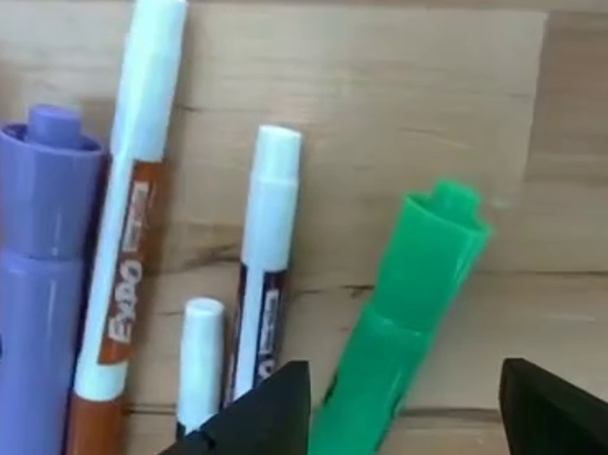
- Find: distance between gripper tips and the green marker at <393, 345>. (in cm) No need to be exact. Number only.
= 1
